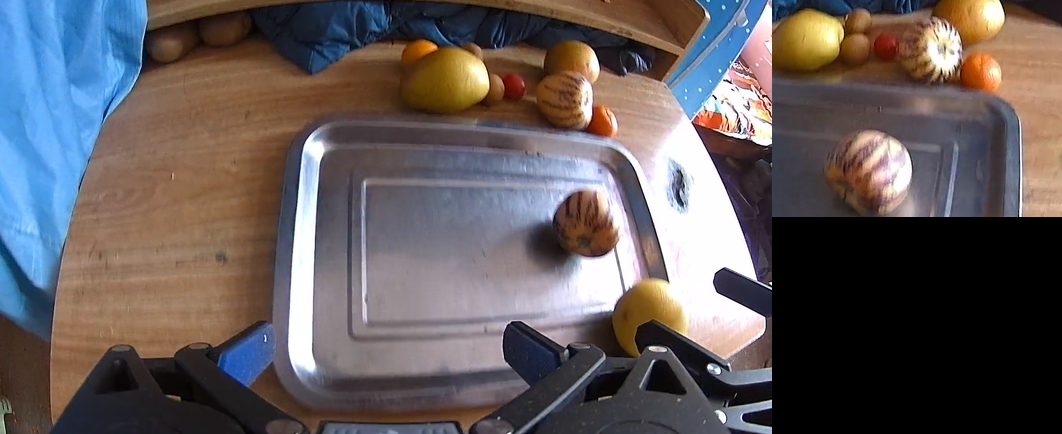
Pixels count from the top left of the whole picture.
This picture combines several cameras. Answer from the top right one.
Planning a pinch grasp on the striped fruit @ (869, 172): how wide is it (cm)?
Approx. 5.1 centimetres

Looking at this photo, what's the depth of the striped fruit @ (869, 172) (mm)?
Approx. 214 millimetres

